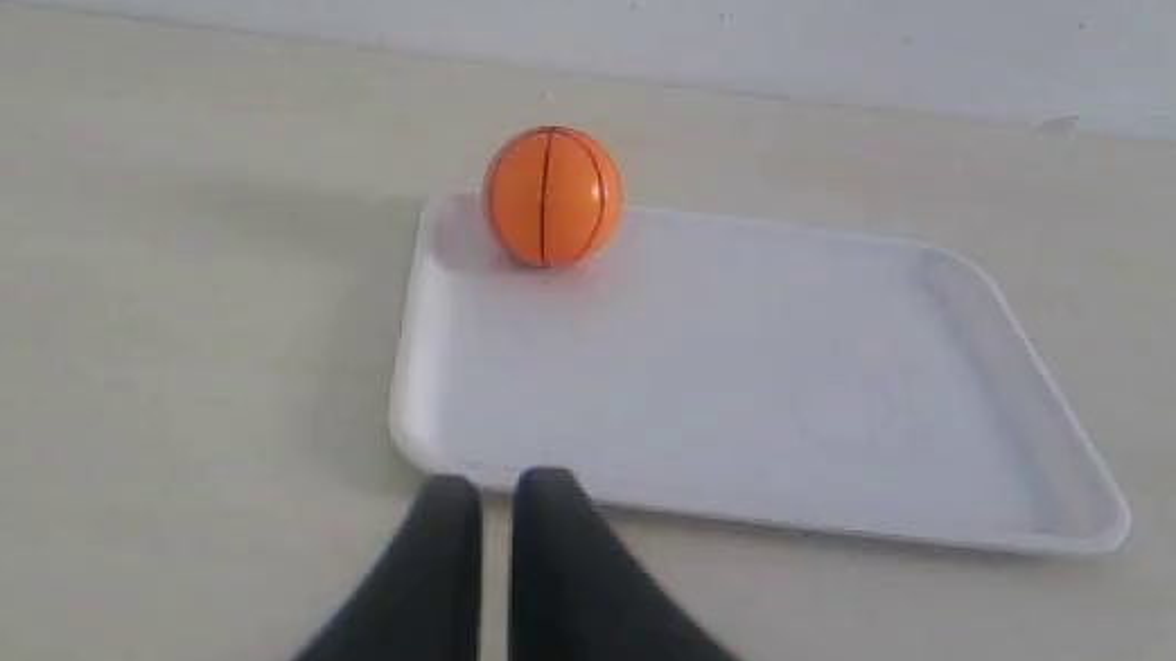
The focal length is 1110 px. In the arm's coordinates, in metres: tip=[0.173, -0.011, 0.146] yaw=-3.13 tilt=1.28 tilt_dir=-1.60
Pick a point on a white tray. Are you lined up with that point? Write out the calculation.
White tray: pixel (795, 400)
Spot straight below the gripper: below the image
Gap right in the image ~ 0.141 m
Gap up in the image ~ 0.248 m
Image right, in the arm's axes = (cos(yaw), sin(yaw)) = (cos(-3.13), sin(-3.13)) = (-1.000, -0.012)
Image up, in the arm's axes = (-sin(yaw), cos(yaw)) = (0.012, -1.000)
Move = gap right * image right + gap up * image up = 0.141 * (-1.000, -0.012) + 0.248 * (0.012, -1.000) = (-0.138, -0.250) m
New position = tip + move = (0.173, -0.011) + (-0.138, -0.250) = (0.035, -0.261) m
Distance to move = sqrt((-0.138)**2 + (-0.250)**2) = 0.286 m
Lined up (within 0.02 m)? 0.286 >= 0.02, so no
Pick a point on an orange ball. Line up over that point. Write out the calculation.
Orange ball: pixel (551, 195)
Spot straight below the gripper: below the image
Gap right in the image ~ 0.040 m
Gap up in the image ~ 0.313 m
Image right, in the arm's axes = (cos(yaw), sin(yaw)) = (cos(-3.13), sin(-3.13)) = (-1.000, -0.012)
Image up, in the arm's axes = (-sin(yaw), cos(yaw)) = (0.012, -1.000)
Move = gap right * image right + gap up * image up = 0.040 * (-1.000, -0.012) + 0.313 * (0.012, -1.000) = (-0.036, -0.313) m
New position = tip + move = (0.173, -0.011) + (-0.036, -0.313) = (0.137, -0.324) m
Distance to move = sqrt((-0.036)**2 + (-0.313)**2) = 0.315 m
Lined up to begin with (within 0.02 m)? 0.315 >= 0.02, so no
